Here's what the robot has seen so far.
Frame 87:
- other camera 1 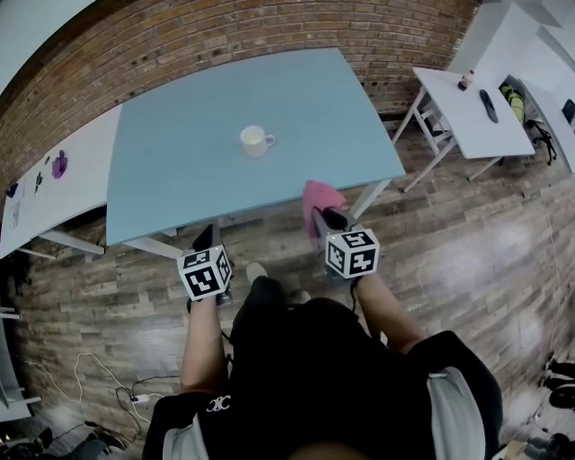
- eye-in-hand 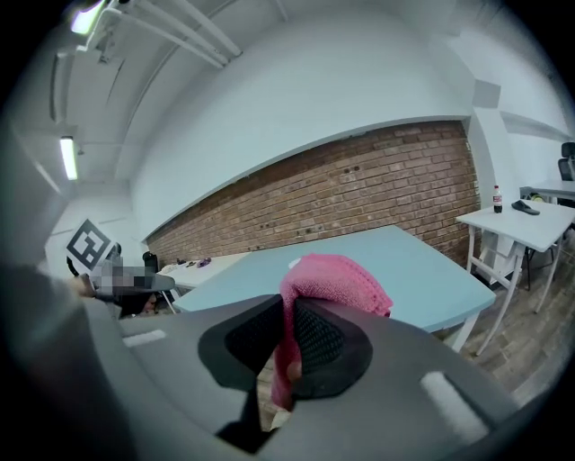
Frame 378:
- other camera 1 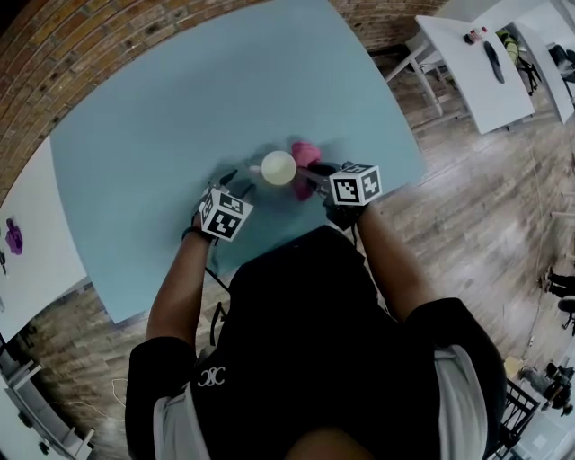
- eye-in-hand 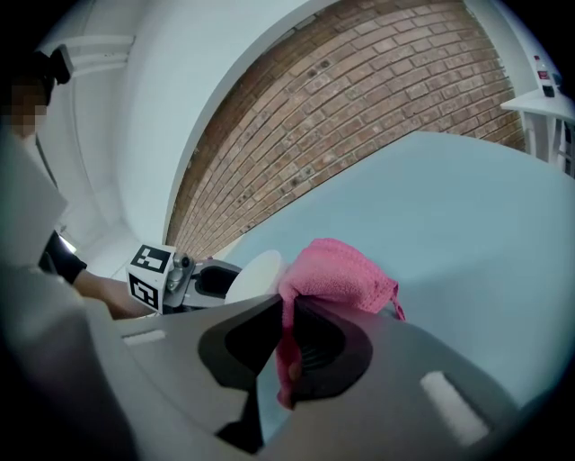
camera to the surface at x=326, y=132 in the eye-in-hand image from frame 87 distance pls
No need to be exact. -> 29 inches
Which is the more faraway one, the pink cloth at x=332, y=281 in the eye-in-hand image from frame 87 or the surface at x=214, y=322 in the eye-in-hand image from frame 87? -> the pink cloth at x=332, y=281 in the eye-in-hand image from frame 87
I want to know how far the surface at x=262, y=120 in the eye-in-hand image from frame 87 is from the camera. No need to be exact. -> 33 inches
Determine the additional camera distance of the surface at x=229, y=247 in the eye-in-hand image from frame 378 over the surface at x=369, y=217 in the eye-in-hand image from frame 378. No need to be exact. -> 33 inches
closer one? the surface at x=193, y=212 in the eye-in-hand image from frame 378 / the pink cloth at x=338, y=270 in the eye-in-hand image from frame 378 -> the pink cloth at x=338, y=270 in the eye-in-hand image from frame 378
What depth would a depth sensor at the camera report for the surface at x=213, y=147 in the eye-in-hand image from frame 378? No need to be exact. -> 27 inches
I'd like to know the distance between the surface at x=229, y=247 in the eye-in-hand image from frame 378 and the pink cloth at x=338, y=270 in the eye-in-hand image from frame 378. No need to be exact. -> 43 inches
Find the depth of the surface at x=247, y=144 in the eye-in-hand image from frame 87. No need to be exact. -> 37 inches
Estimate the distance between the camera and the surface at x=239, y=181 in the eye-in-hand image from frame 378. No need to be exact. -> 31 inches
